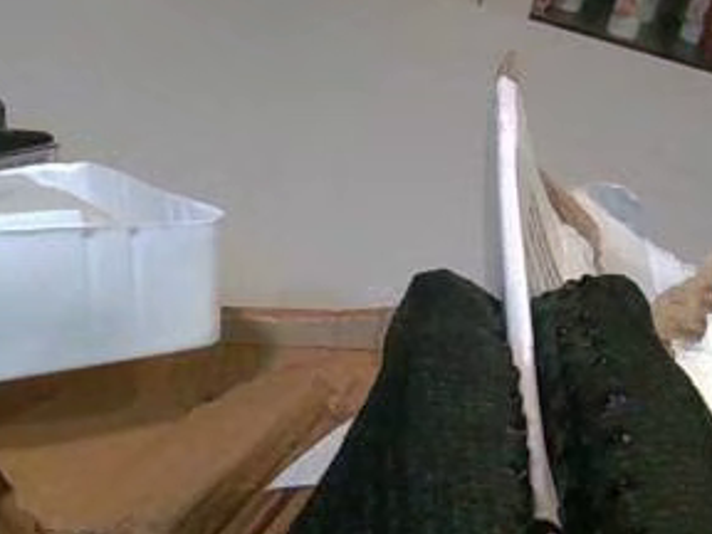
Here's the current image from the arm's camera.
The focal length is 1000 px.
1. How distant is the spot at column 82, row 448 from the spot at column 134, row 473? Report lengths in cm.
Measured point to point, the spot at column 134, row 473 and the spot at column 82, row 448 are 1.5 cm apart.
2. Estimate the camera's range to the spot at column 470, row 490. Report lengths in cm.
The spot at column 470, row 490 is at a depth of 6.3 cm.
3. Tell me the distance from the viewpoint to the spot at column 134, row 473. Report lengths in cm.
The estimated depth of the spot at column 134, row 473 from the camera is 22.1 cm.
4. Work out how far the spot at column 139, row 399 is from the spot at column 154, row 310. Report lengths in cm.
The distance from the spot at column 139, row 399 to the spot at column 154, row 310 is 2.2 cm.
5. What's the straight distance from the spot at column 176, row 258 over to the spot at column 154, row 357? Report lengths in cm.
The distance from the spot at column 176, row 258 to the spot at column 154, row 357 is 2.7 cm.
